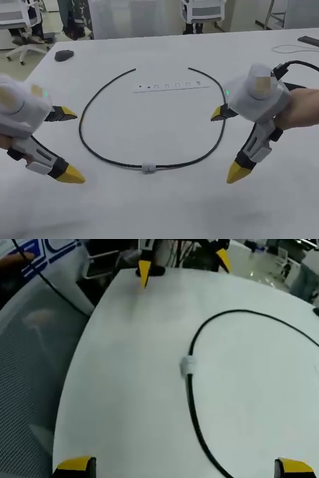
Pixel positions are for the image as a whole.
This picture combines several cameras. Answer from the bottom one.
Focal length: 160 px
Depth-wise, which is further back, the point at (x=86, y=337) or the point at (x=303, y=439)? The point at (x=86, y=337).
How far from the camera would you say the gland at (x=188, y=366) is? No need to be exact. 0.24 m.
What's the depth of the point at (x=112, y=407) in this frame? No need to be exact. 0.22 m.
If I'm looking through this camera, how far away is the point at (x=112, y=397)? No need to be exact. 0.23 m.
